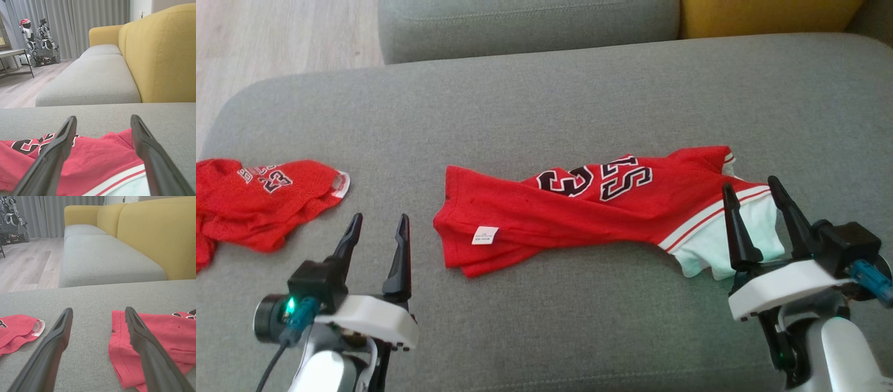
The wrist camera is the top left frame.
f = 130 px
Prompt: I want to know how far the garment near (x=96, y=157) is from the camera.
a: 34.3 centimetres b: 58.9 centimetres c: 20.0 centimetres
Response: c: 20.0 centimetres

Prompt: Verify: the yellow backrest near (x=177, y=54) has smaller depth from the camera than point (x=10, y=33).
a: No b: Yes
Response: b: Yes

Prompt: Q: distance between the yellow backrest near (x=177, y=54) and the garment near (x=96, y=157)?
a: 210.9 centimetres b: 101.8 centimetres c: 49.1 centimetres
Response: c: 49.1 centimetres

